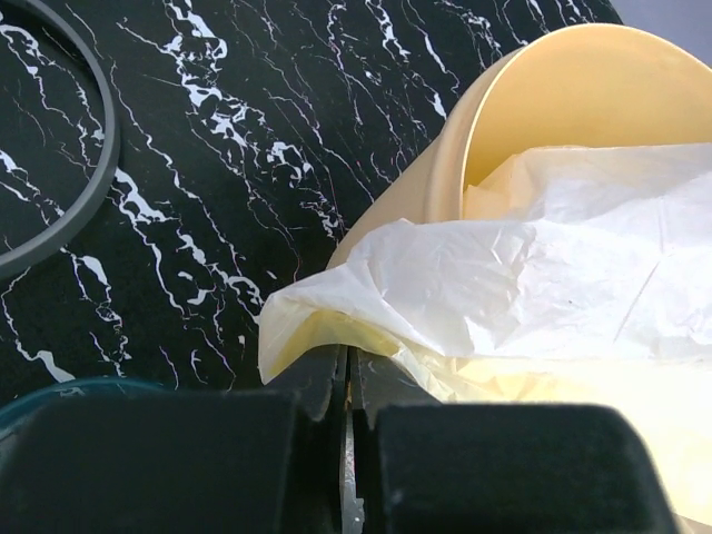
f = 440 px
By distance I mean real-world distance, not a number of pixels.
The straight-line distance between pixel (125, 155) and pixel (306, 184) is 15.1 centimetres.
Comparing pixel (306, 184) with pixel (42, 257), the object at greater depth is pixel (306, 184).
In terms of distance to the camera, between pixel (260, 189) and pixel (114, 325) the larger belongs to pixel (260, 189).
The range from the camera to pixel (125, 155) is 35.0 centimetres.
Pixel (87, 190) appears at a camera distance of 31.2 centimetres.
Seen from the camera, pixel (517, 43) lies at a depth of 54.3 centimetres.
